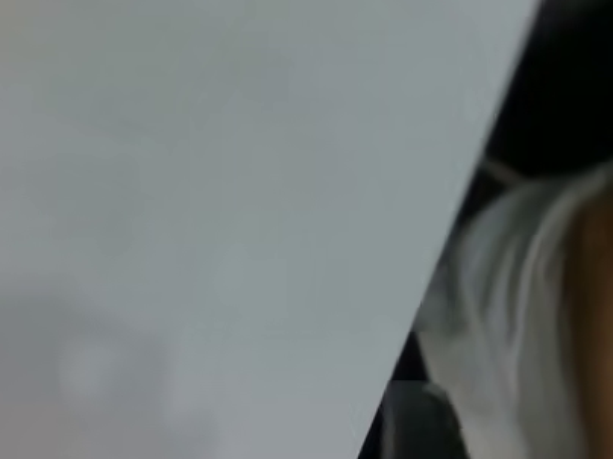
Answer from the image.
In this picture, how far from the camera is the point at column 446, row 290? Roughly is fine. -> Approx. 82 cm.
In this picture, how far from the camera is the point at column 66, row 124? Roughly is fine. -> Approx. 44 cm.
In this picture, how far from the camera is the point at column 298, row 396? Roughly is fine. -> Approx. 50 cm.
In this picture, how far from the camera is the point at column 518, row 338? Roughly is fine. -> Approx. 76 cm.
